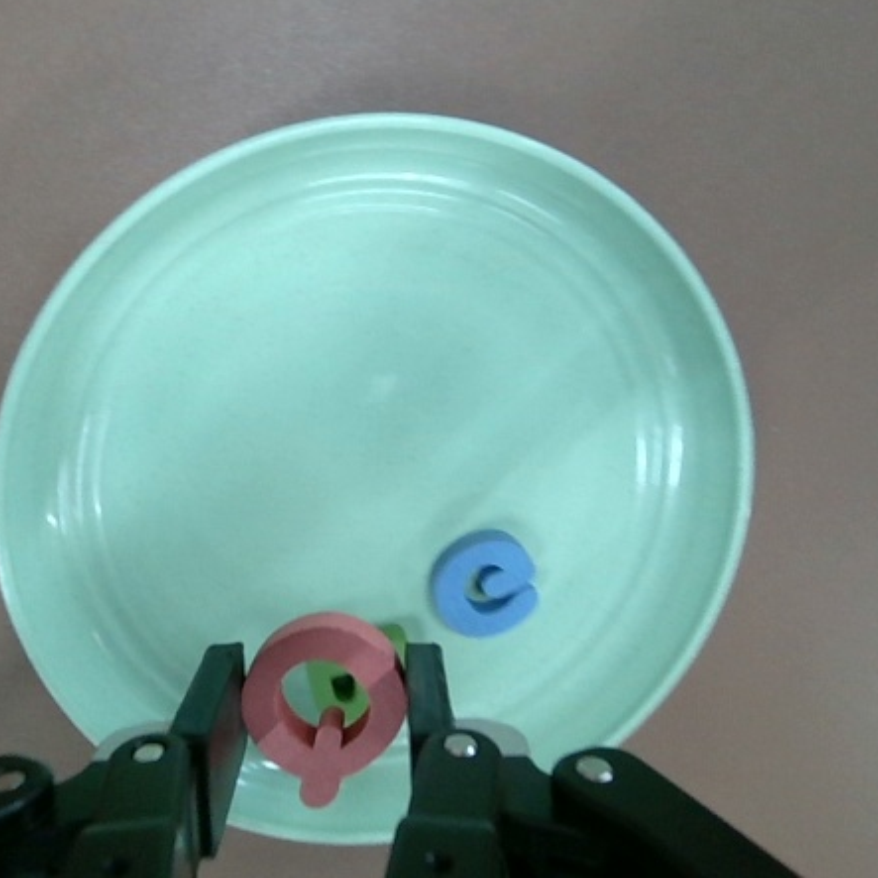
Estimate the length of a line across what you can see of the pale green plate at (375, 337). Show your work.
Physical size ≈ 19.1 cm
Edge pixels: (0, 414), (752, 457)
Apparent size = √((752 - 0)² + (457 - 414)²) = 753 px
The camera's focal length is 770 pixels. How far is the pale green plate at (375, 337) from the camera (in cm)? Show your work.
Depth = focal length × physical size / apparent size = 770 × 19.1 / 753 = 19.5 cm
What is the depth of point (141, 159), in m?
0.194
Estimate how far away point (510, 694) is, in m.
0.235
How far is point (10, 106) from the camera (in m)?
0.187
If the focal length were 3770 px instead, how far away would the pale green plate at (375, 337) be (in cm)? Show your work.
Depth = focal length × physical size / apparent size = 3770 × 19.1 / 753 = 95.6 cm
